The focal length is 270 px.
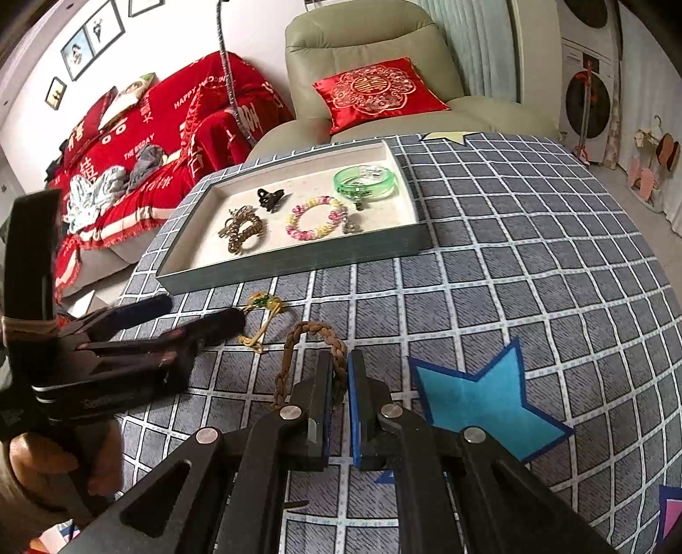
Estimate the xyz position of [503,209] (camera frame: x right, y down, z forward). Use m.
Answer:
(0.182, -0.078, 0.258)

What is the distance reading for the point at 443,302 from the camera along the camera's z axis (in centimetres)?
20.3

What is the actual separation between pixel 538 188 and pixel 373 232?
252 mm

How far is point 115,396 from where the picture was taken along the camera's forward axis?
0.074m

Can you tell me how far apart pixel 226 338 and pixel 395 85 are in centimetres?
100.0

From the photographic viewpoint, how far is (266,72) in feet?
4.088

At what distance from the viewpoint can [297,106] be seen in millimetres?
1061

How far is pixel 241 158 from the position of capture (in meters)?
0.849

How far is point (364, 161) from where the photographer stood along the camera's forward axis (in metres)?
0.378

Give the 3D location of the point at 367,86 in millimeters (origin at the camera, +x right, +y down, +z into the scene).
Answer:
(96, -685, 795)

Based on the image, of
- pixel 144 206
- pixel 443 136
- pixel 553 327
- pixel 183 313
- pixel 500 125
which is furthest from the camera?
pixel 144 206

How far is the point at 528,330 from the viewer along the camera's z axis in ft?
0.550

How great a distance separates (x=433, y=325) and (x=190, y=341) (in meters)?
0.162

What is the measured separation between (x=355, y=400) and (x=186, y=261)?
0.322m

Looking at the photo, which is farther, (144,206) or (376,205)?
(144,206)

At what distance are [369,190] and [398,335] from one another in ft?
0.566

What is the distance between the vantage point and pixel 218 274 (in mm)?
258

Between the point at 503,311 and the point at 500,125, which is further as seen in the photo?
the point at 500,125

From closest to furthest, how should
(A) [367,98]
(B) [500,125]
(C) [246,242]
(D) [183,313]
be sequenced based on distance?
(D) [183,313] → (C) [246,242] → (B) [500,125] → (A) [367,98]

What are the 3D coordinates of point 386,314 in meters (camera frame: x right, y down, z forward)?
(0.036, 0.029, 0.207)

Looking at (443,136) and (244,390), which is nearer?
(244,390)

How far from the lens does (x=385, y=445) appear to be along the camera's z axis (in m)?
0.065

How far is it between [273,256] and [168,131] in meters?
1.634
